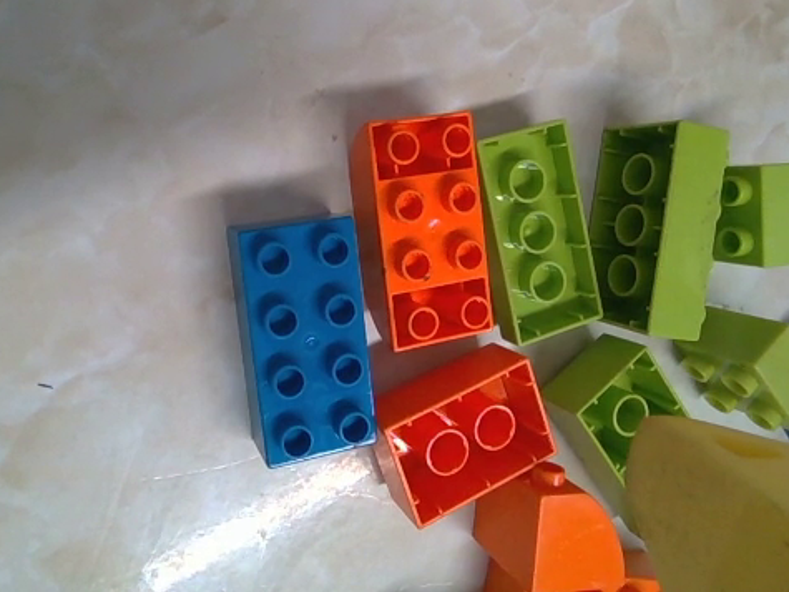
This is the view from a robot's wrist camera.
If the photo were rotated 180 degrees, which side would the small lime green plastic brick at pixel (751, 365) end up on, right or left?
left
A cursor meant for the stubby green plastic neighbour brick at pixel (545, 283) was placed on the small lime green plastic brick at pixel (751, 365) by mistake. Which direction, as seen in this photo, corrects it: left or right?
left
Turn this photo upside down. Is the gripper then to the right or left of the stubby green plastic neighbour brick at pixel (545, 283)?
right
